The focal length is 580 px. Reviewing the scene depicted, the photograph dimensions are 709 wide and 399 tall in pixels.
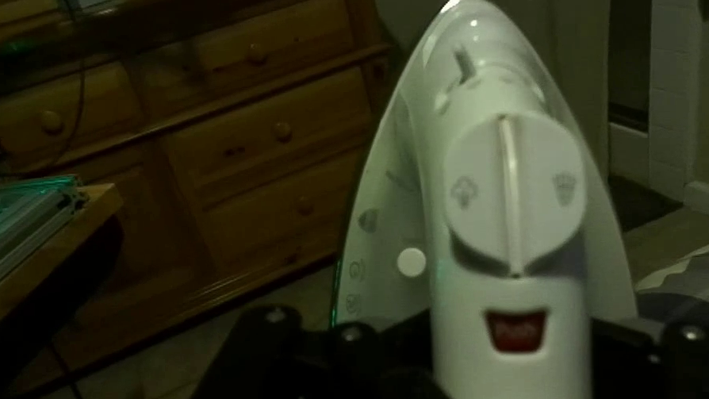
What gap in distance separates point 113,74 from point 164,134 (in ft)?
0.564

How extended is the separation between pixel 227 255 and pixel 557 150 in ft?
4.982

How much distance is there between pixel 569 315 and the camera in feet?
0.399

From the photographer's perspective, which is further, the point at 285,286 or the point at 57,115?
the point at 285,286

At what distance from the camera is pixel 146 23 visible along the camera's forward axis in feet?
4.360

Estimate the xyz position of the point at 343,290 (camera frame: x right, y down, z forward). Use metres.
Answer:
(-0.004, 0.032, 0.203)

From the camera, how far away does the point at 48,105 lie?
1.307m

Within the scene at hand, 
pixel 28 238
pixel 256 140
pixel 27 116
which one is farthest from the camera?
pixel 256 140

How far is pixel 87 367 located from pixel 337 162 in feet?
2.797

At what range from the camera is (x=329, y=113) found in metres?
1.562

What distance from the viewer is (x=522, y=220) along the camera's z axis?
12.2 cm

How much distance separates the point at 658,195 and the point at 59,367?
1755mm

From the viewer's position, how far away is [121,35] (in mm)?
1317

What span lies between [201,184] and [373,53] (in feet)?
1.840

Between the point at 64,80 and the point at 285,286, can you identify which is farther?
the point at 285,286

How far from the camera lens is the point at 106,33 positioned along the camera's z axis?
130.5 centimetres

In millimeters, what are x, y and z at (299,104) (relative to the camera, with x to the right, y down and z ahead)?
(-141, -245, 1523)

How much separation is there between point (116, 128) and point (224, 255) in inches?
16.78

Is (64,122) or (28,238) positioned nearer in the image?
(28,238)

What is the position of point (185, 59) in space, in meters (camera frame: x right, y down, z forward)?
(-0.392, -0.325, 1.384)

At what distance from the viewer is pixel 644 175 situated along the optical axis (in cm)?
184.3

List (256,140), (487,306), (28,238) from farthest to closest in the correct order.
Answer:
(256,140) > (28,238) > (487,306)

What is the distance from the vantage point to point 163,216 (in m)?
1.485
